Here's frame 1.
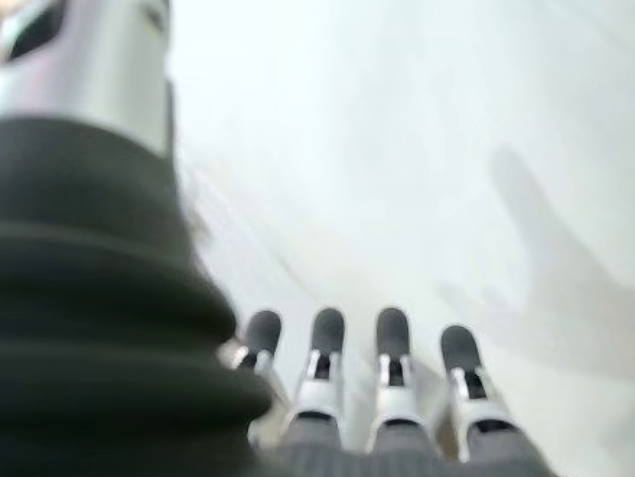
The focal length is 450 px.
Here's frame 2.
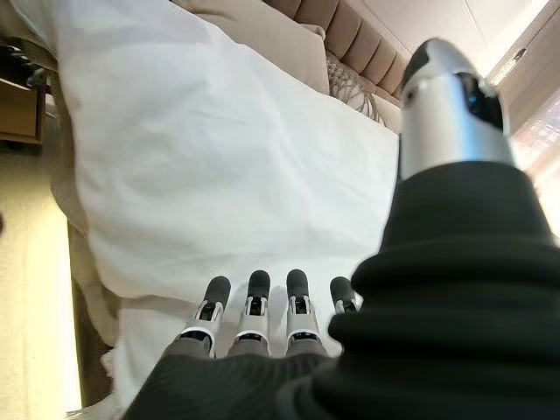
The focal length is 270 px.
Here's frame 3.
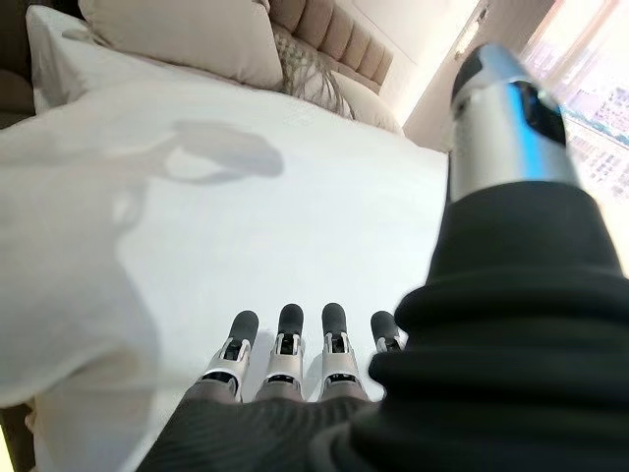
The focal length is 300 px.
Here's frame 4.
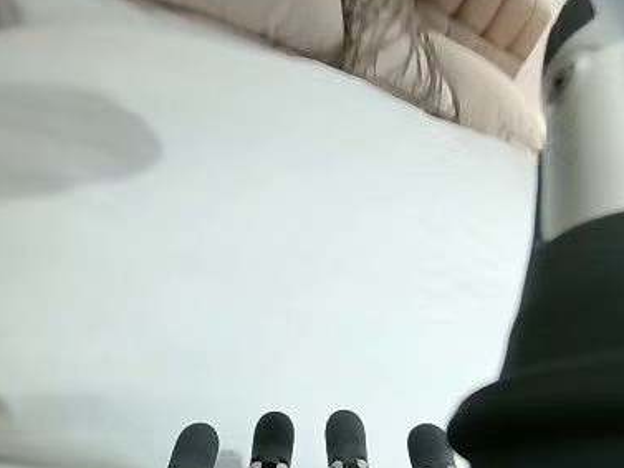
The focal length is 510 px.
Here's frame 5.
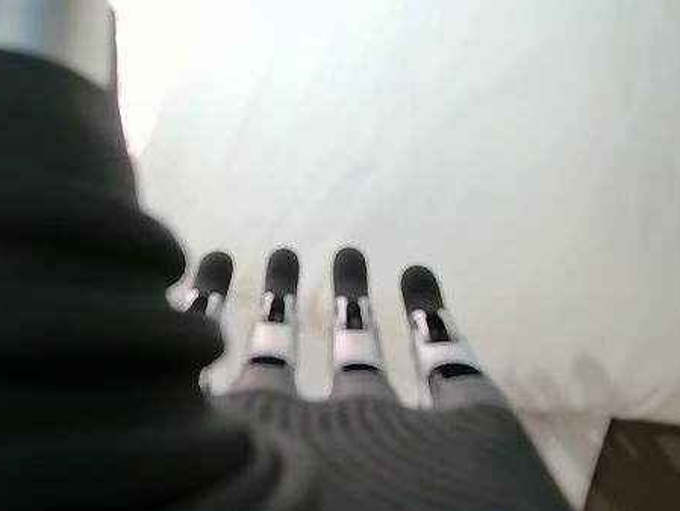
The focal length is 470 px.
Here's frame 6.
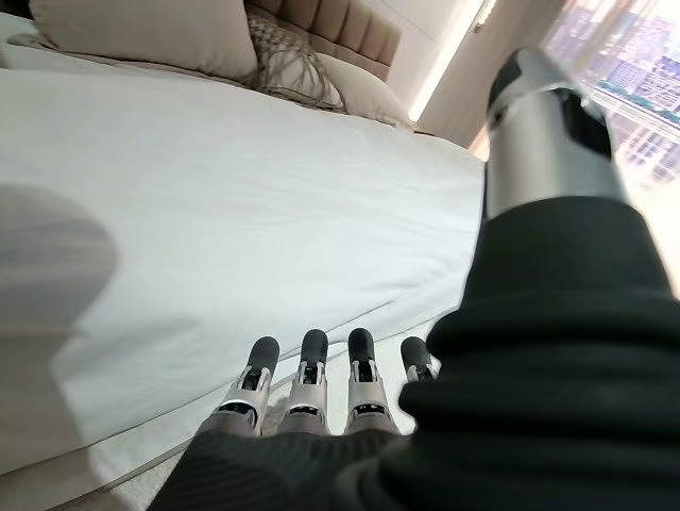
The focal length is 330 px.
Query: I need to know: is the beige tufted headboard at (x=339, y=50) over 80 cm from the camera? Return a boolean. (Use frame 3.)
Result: true
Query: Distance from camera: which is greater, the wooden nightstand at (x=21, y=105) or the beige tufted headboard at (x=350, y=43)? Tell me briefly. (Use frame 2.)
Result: Farther: the beige tufted headboard
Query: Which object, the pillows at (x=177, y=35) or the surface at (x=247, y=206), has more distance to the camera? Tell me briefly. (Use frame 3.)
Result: The pillows at (x=177, y=35), I'd say.
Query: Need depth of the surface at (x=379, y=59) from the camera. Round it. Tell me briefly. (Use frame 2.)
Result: 144 cm.
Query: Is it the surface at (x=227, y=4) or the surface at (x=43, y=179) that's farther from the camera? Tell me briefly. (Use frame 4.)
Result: The farther one is the surface at (x=227, y=4).
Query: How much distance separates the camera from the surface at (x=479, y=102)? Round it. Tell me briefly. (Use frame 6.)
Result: It's 244 cm away.
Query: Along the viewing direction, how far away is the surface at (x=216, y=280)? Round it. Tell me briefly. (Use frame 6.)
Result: Close to 29 cm.
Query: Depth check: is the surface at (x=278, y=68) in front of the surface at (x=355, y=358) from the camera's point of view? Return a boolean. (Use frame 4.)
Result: false
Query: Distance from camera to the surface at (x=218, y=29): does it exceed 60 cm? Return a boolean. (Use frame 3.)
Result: true
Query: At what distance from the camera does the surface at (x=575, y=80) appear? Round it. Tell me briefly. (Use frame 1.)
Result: Close to 24 cm.
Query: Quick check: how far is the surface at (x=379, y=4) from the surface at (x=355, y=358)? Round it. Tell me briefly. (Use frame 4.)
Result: 111 cm or so.
